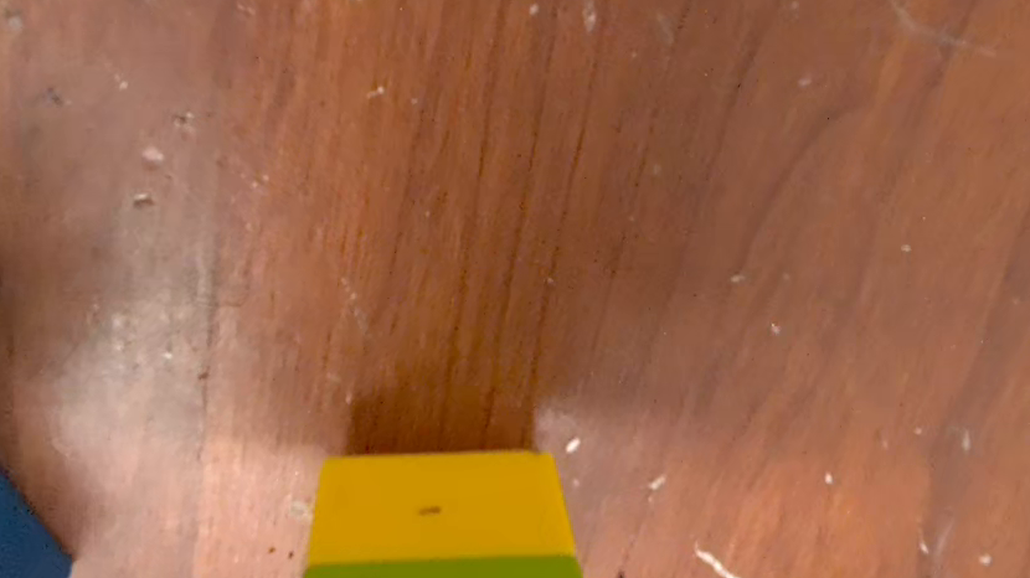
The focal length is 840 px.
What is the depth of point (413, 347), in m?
0.116
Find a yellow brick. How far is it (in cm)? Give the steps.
Pixel: (403, 509)
Opposite edges: (314, 511), (563, 503)
Size in the image = sqrt((563 - 314)^2 + (511 - 503)^2) = 249 px
True size ≈ 3.0 cm
Distance from the camera = focal length * true size / size in the image = 840 * 3.0 / 249 = 10.1 cm
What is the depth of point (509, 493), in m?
0.105
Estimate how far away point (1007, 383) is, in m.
0.126
